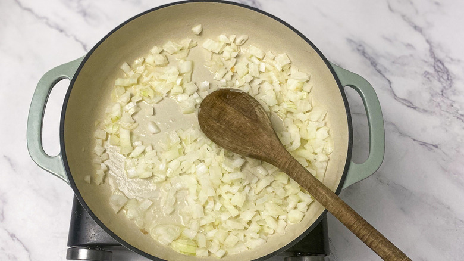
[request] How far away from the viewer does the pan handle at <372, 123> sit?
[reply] Close to 643 mm.
